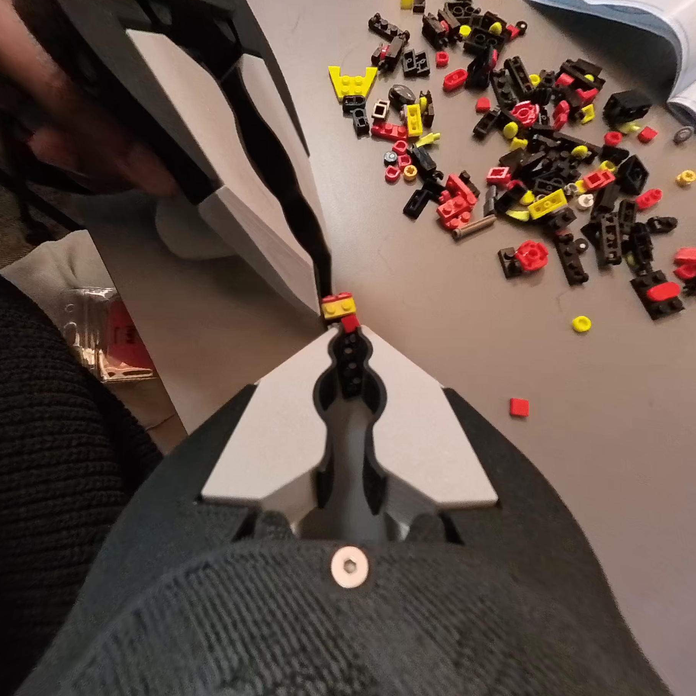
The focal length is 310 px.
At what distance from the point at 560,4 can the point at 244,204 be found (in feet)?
0.88

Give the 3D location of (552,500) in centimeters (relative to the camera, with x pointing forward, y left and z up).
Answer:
(6.2, -4.3, -3.2)

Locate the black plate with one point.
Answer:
(350, 365)

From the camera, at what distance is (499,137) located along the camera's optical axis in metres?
0.19

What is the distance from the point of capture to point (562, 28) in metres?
0.21

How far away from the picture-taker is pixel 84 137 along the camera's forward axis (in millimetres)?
110

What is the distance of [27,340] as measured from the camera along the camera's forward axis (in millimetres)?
139

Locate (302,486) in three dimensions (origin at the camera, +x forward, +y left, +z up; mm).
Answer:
(67, 10, -31)

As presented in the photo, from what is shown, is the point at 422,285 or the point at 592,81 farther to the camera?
the point at 592,81

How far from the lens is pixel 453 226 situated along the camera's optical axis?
6.74 inches

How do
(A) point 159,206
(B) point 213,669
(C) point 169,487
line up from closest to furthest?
1. (B) point 213,669
2. (C) point 169,487
3. (A) point 159,206

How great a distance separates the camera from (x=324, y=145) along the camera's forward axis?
0.624 feet

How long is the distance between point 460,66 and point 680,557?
0.29 metres

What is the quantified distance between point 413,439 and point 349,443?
77 mm

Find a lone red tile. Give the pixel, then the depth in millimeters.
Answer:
(518, 407), 147 millimeters

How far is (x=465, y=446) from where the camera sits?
0.245ft

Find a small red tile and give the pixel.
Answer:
(350,323)

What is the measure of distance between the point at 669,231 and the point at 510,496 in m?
0.20

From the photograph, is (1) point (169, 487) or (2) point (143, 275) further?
(2) point (143, 275)

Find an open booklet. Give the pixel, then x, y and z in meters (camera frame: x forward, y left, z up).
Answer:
(681, 27), at (0.173, -0.187, 0.179)

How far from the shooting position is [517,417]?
15.0cm
